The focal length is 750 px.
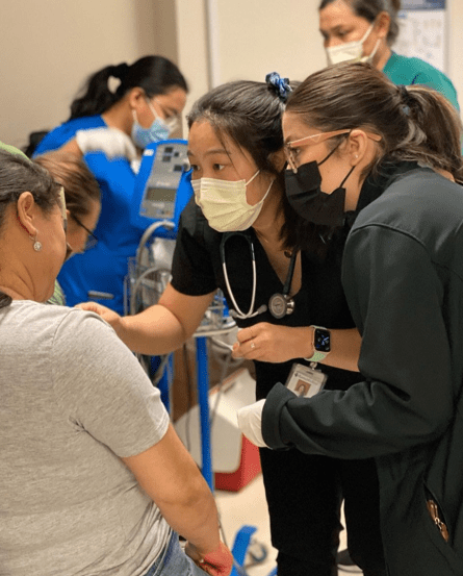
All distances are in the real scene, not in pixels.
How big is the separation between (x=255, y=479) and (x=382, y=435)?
225cm

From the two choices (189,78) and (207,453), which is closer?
(207,453)

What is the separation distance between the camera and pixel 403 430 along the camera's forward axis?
1.12m

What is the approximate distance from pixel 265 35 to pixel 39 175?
9.33 ft

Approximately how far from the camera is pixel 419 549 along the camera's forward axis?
1.18 metres

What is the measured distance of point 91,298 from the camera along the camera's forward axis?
8.41 ft

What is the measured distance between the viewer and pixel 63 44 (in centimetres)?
354

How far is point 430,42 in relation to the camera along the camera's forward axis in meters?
4.24

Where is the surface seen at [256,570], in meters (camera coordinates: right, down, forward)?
(0.09, 0.96, 2.57)

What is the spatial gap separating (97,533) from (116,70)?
238 cm

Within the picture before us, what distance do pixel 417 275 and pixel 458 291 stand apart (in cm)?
7

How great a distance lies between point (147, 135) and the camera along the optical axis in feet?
9.83

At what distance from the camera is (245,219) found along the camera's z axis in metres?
1.59

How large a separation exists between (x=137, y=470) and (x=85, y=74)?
2865 mm

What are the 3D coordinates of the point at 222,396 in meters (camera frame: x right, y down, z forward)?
(-0.04, 0.48, 3.34)

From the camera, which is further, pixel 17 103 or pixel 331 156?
pixel 17 103

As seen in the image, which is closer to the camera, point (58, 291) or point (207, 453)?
point (58, 291)

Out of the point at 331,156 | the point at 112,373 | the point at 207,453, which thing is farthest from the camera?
the point at 207,453

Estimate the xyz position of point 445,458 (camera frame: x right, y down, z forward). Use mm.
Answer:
(326, 260, 1148)

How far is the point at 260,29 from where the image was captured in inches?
147

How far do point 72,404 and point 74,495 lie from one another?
156 millimetres

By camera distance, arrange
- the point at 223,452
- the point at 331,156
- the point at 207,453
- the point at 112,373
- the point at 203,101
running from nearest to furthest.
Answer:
the point at 112,373
the point at 331,156
the point at 203,101
the point at 207,453
the point at 223,452

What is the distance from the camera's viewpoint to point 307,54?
3839mm
